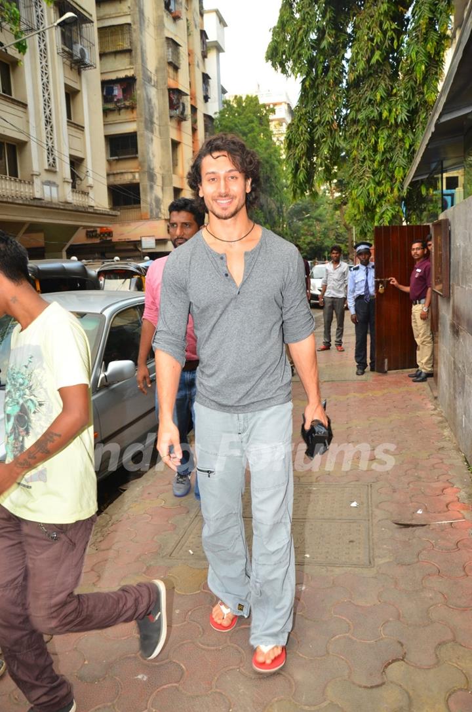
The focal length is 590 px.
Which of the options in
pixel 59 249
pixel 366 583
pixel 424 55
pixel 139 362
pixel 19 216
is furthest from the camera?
pixel 59 249

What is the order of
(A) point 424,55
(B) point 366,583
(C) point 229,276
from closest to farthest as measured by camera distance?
(C) point 229,276 → (B) point 366,583 → (A) point 424,55

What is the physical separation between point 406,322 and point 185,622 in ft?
22.2

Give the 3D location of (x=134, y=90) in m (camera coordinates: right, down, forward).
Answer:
(-5.52, -14.38, 31.88)

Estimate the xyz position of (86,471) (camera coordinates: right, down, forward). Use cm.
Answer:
(-55, 42, 215)

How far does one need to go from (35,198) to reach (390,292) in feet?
52.3

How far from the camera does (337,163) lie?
1334 cm

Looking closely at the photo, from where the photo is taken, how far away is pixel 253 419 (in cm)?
248

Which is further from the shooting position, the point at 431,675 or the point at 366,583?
the point at 366,583

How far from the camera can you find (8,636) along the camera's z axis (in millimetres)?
2051

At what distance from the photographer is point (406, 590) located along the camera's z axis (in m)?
3.08

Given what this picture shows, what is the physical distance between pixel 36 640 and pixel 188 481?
2.49m

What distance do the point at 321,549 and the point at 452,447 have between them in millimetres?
2225

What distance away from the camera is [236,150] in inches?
100

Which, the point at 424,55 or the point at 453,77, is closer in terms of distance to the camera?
the point at 453,77

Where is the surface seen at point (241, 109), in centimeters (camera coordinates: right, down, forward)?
(36, -1594, 3794)

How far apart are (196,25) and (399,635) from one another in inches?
1700

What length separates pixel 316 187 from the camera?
14.3 metres

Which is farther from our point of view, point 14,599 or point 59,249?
point 59,249

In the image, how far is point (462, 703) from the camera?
229cm

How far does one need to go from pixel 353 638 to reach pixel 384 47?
11860mm

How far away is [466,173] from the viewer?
6602mm

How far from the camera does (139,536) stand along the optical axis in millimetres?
3936
